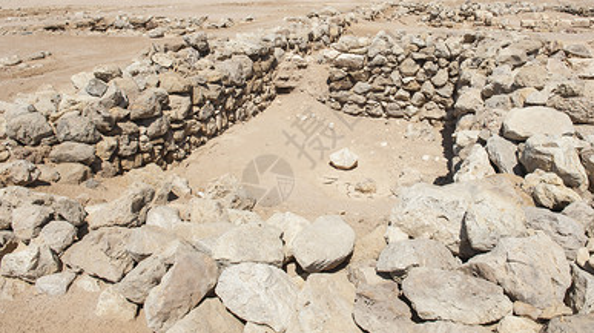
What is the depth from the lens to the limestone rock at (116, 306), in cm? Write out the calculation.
Edge pixels: (99, 294), (133, 319)
Physical size across the view ≈ 30.9 cm
Size in pixels = √((133 - 99)² + (319 - 294)²) = 42 px
Focal length ≈ 400 px
Depth = focal length × physical size / size in pixels = 400 × 30.9 / 42 = 294.3 cm
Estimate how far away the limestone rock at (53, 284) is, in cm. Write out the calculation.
Edge pixels: (34, 286), (77, 275)
Physical size across the view ≈ 34.0 cm
Size in pixels = √((77 - 34)² + (286 - 275)²) = 44 px
Depth = focal length × physical size / size in pixels = 400 × 34.0 / 44 = 309.1 cm
